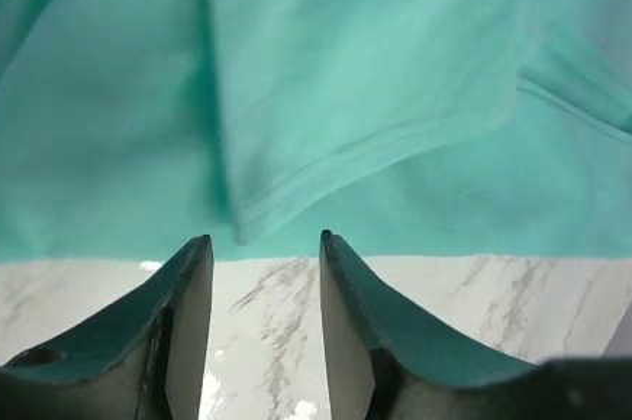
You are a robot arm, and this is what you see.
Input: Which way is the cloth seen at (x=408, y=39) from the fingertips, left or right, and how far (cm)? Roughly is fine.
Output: right 5 cm
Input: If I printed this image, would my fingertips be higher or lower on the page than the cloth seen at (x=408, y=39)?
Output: lower
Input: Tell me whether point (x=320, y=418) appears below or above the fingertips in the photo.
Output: below
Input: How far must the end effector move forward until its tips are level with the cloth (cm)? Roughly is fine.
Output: 10 cm
